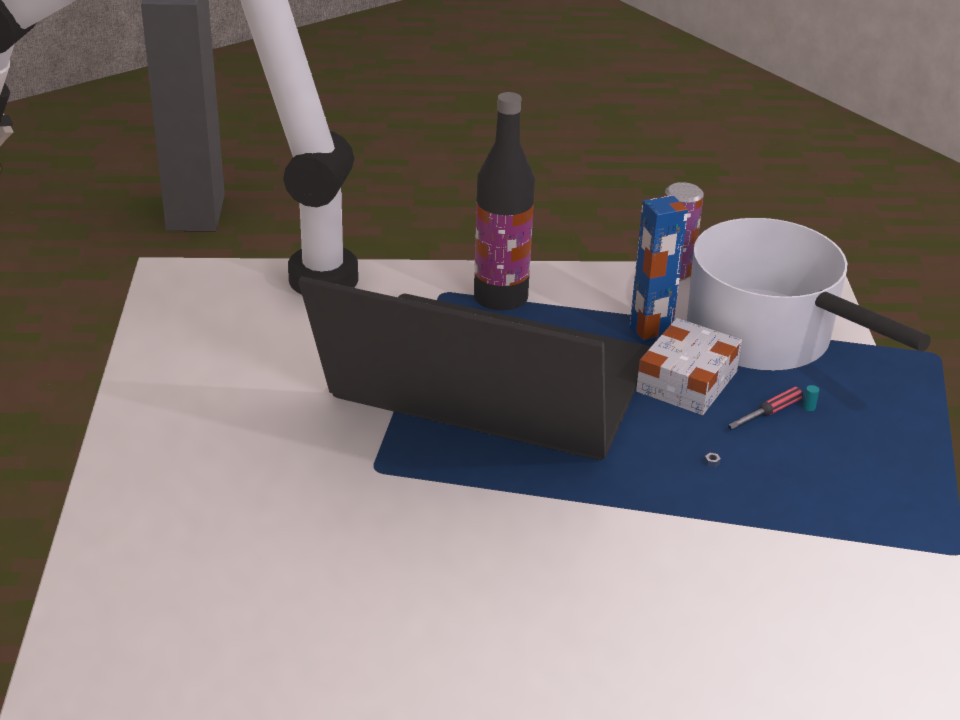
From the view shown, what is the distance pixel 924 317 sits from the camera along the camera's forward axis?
3.660 m

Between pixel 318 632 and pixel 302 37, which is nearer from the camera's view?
pixel 318 632

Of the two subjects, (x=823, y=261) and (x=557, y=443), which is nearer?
(x=557, y=443)

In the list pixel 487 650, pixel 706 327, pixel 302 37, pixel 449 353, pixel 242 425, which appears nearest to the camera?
pixel 487 650

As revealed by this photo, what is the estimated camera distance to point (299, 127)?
1898 millimetres

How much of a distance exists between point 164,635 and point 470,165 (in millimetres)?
2875

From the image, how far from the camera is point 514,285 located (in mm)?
1996

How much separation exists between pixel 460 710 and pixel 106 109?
11.190 feet

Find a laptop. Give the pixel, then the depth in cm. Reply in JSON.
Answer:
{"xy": [473, 367], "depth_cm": 168.7}

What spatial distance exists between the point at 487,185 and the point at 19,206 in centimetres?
242.4

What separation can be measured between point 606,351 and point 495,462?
263mm

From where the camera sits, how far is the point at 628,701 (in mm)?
1455

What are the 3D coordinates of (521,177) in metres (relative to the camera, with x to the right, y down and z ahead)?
(0.054, -0.237, 1.909)

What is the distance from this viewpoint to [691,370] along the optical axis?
182.5cm

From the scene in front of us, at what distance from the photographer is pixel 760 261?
80.56 inches

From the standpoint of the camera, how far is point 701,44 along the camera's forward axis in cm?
499.2

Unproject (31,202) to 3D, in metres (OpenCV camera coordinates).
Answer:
(-1.220, -0.429, 3.997)

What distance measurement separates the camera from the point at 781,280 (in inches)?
80.80
